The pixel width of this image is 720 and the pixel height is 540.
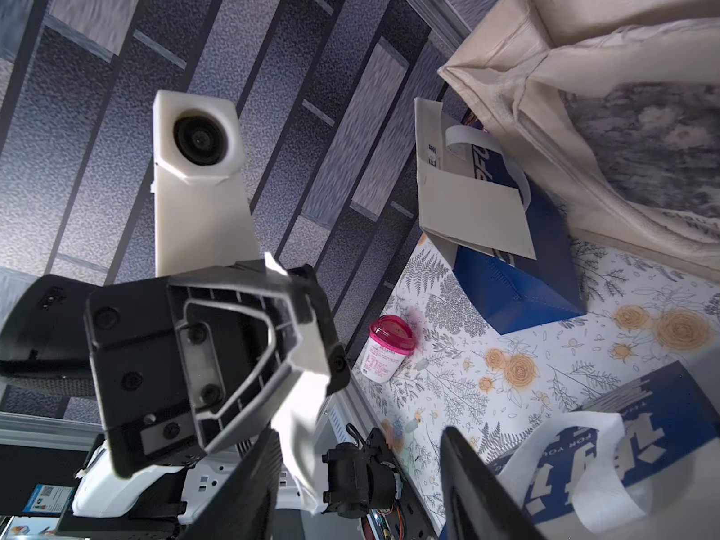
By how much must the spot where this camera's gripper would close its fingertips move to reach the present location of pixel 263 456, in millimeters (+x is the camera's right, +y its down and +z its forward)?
(-25, -5, -16)

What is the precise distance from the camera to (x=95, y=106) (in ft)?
1.510

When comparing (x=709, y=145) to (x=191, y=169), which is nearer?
(x=191, y=169)

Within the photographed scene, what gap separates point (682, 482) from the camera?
136mm

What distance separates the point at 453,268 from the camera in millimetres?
331

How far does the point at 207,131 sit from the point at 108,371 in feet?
0.331

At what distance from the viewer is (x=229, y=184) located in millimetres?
152

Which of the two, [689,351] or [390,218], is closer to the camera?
[689,351]

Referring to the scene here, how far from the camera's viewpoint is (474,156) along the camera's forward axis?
372 millimetres

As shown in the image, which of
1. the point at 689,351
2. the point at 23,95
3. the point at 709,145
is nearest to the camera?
the point at 709,145

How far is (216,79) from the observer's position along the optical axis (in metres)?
0.510

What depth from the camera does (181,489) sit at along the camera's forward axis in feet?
1.233

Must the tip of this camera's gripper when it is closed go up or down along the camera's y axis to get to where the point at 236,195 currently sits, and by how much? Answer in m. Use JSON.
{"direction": "up", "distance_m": 0.087}

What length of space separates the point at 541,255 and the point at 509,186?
3.55 inches

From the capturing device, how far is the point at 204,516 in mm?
61

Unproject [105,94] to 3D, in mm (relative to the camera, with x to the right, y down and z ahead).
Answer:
(-392, -251, 460)

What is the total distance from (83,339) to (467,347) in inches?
19.28

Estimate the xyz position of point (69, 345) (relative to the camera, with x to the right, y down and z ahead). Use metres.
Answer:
(-0.151, 0.037, 0.155)

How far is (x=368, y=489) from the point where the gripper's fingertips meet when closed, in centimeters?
48.4

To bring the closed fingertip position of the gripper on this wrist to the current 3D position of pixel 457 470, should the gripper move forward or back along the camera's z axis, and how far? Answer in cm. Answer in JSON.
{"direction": "back", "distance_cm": 1.7}

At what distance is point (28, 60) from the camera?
1.377ft

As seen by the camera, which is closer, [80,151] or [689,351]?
[689,351]

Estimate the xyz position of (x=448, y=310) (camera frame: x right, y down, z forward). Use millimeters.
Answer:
(168, 71, 572)

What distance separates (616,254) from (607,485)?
0.338m

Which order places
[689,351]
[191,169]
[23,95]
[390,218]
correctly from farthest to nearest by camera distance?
[390,218] → [23,95] → [689,351] → [191,169]

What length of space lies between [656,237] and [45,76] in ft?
2.552

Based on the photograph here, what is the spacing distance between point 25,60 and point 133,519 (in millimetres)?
583
